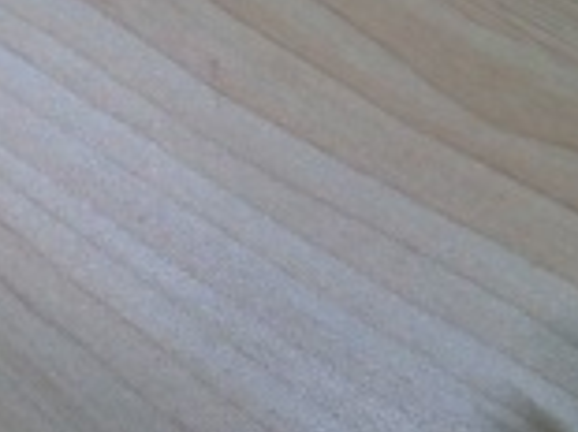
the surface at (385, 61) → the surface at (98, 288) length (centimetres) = 6
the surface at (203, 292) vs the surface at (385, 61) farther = surface at (385, 61)
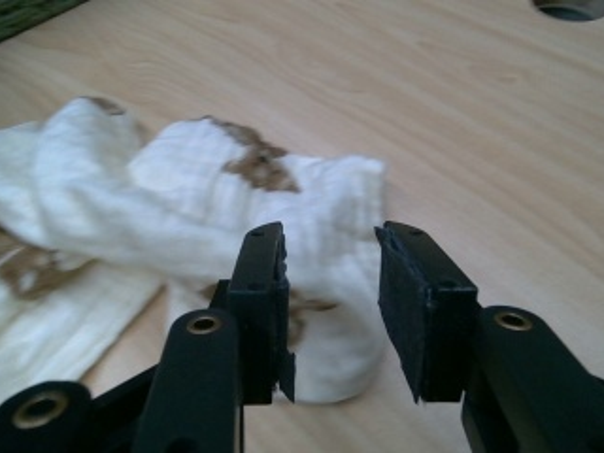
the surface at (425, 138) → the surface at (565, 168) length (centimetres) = 7
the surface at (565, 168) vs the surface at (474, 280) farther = surface at (565, 168)
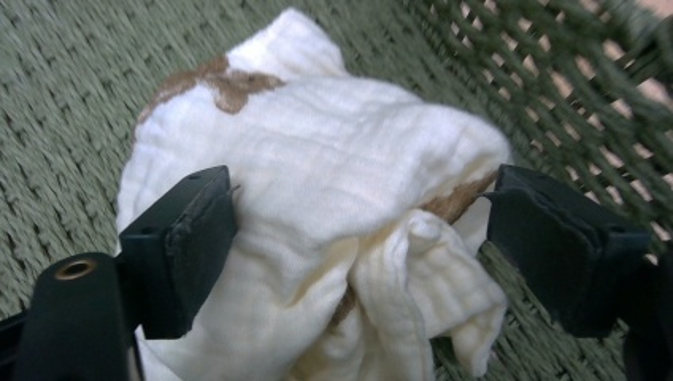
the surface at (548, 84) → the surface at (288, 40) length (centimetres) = 9
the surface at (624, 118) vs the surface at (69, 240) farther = surface at (69, 240)
